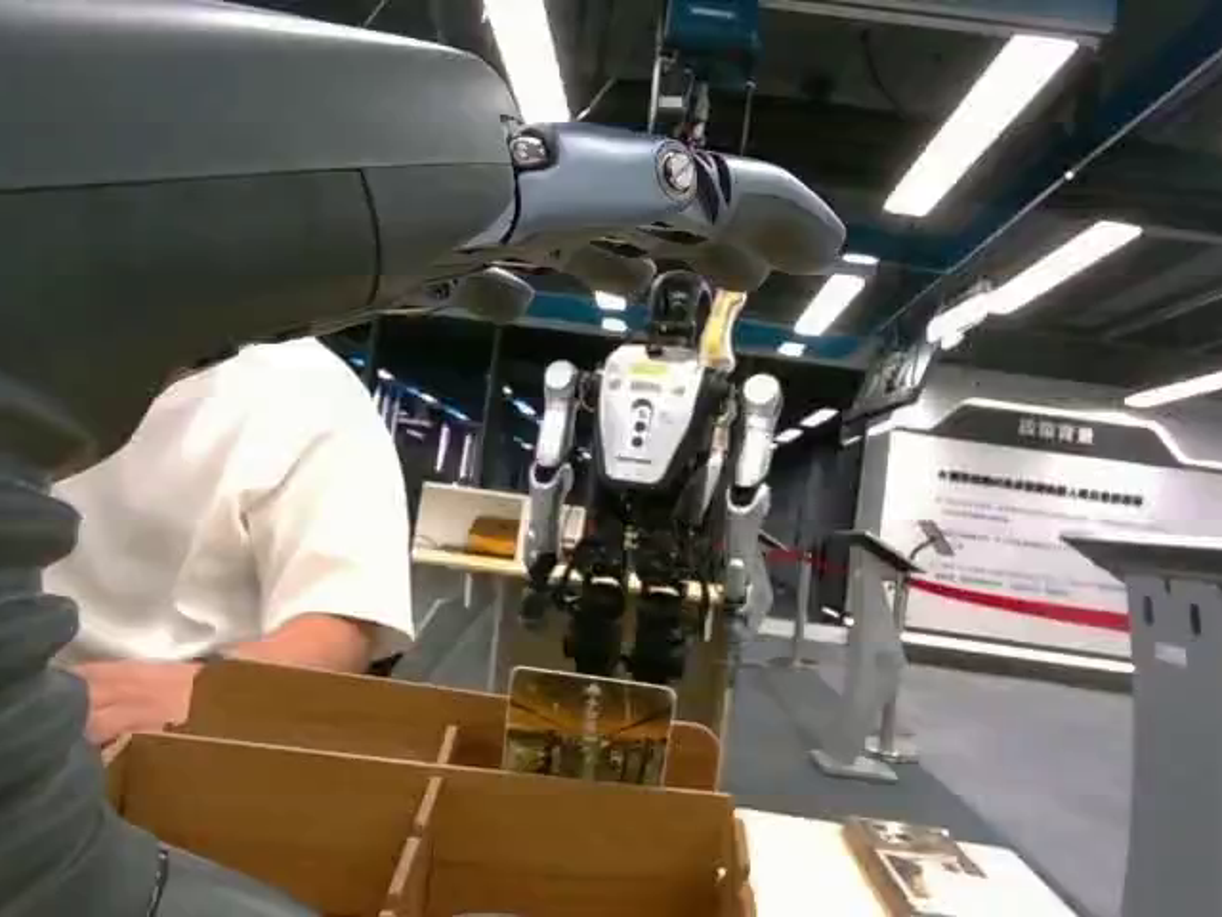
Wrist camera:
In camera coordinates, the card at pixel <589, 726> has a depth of 26.2 centimetres.
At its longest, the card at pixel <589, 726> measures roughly 5.3 centimetres.
